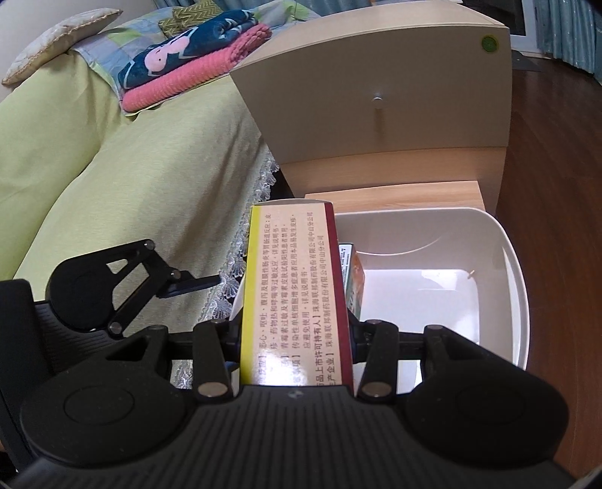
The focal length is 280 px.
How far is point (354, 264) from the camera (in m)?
0.312
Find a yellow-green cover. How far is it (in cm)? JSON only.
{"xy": [113, 169], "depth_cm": 46.7}
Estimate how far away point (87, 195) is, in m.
0.450
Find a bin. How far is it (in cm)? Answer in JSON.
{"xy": [519, 286], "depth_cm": 19.0}
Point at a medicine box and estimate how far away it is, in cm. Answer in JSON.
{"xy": [297, 293], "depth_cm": 9.6}
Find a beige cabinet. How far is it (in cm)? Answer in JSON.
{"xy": [376, 100], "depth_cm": 33.1}
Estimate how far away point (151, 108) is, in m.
0.804
